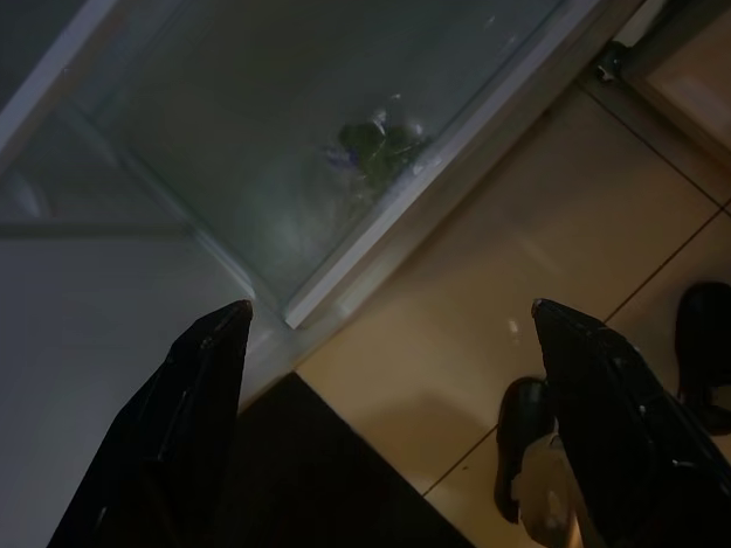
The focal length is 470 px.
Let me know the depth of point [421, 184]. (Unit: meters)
0.398 meters
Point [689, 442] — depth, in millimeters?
66 millimeters
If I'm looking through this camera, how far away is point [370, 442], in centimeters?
68.0 centimeters
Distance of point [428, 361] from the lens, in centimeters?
66.6 centimeters
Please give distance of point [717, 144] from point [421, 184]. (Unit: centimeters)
39.8 centimeters
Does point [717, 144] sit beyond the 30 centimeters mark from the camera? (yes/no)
yes
